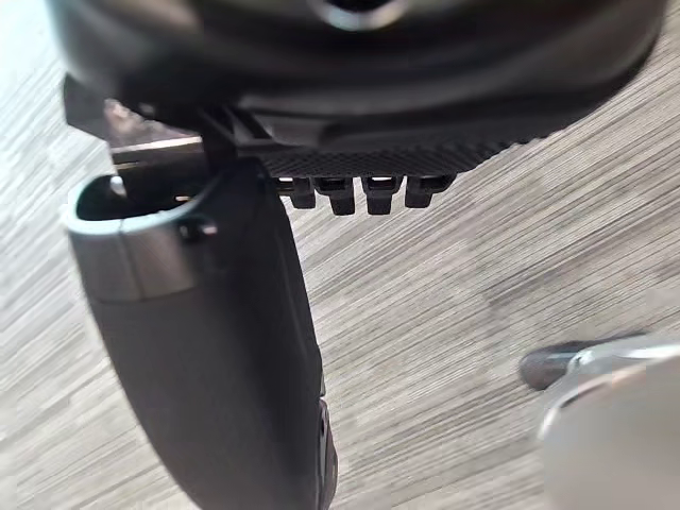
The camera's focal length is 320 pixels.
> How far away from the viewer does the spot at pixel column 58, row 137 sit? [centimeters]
110 centimeters
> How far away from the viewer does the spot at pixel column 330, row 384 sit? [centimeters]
60 centimeters
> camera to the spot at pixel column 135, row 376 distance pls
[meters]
0.05 meters
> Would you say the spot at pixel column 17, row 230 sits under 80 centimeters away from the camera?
no
